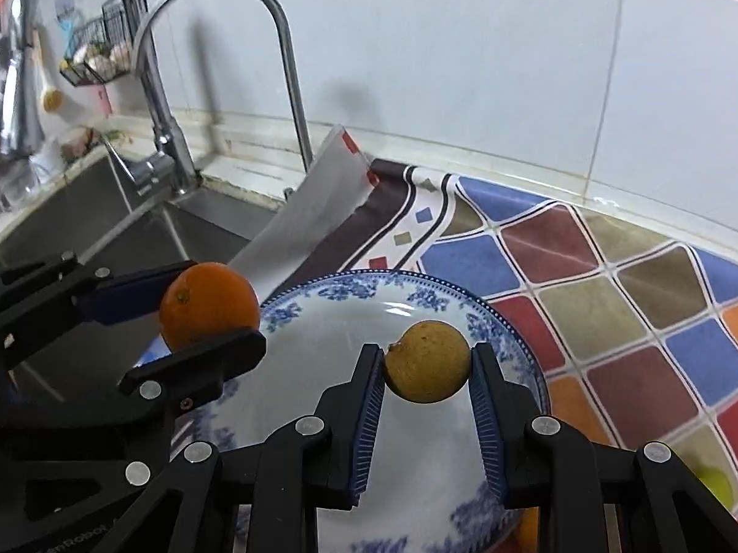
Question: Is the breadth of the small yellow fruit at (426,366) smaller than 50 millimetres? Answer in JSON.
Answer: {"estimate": true}

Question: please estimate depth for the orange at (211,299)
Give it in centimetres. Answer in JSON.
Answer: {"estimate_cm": 12.1}

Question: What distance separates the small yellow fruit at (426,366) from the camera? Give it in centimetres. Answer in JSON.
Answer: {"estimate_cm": 10.8}

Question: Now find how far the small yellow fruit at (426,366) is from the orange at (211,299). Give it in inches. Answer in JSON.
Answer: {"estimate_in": 3.2}

